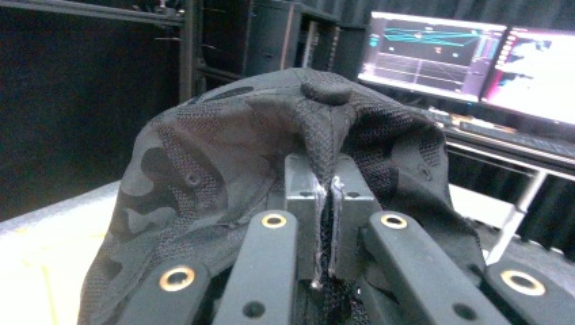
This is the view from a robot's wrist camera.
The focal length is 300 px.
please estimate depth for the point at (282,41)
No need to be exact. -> 1.3 m
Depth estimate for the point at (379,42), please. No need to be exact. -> 1.5 m
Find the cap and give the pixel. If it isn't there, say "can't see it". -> (224,176)
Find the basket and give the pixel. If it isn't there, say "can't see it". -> can't see it
